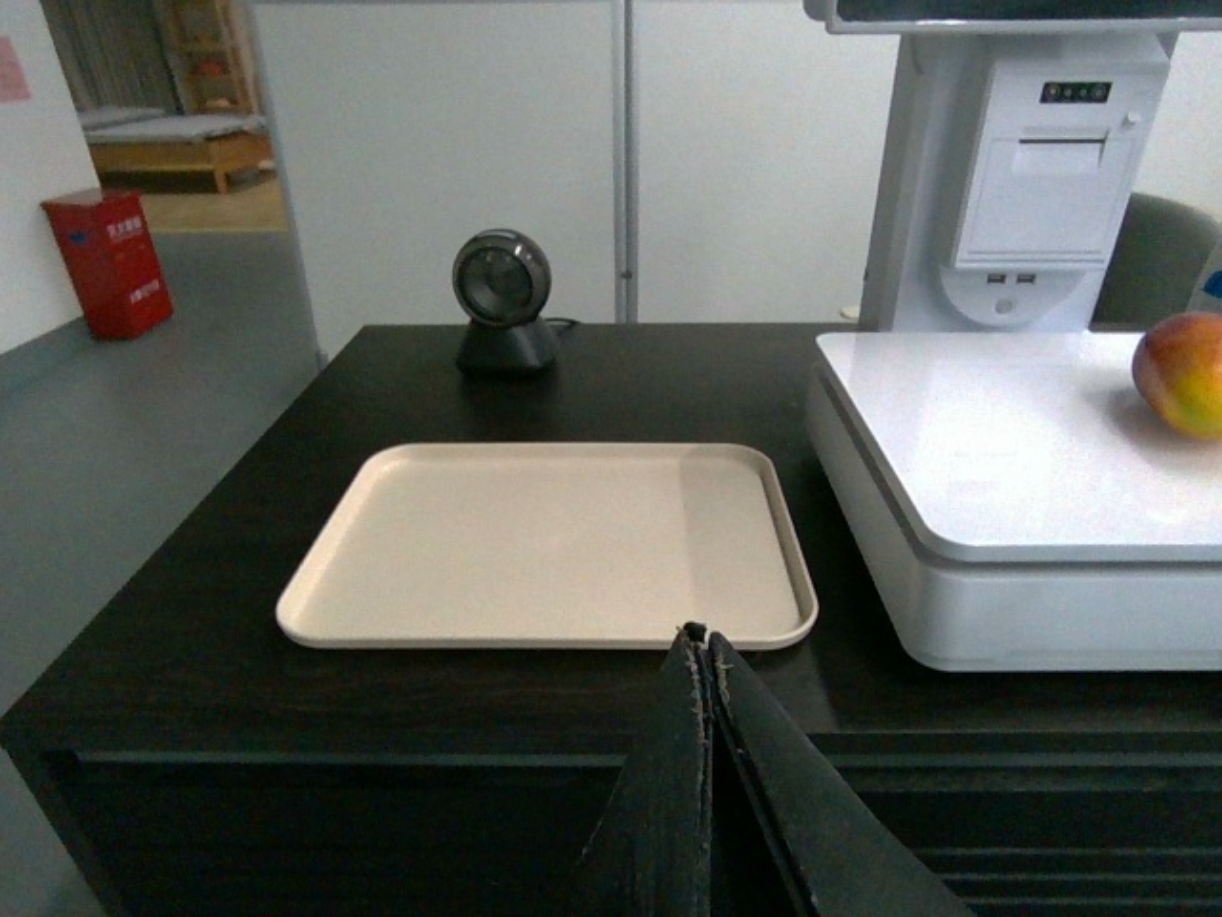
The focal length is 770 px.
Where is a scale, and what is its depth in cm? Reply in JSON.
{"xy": [986, 574], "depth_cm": 35.4}
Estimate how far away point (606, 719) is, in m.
0.38
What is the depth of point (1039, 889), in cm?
40.9
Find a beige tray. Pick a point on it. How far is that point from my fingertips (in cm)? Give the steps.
Where the fingertips would meet: pixel (697, 649), depth: about 10.0 cm
Beige tray: pixel (596, 545), depth: about 49.8 cm
Ahead = object depth - fingertip depth = 49.8 - 10.0 = 39.8 cm
Right of the fingertips: about -3.1 cm
Down from the fingertips: about 2.3 cm
Straight-line distance = sqrt(ahead^2 + right^2 + down^2) = sqrt(39.8^2 + (-3.1)^2 + 2.3^2) = 40.0 cm
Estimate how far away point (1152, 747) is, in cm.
36.8
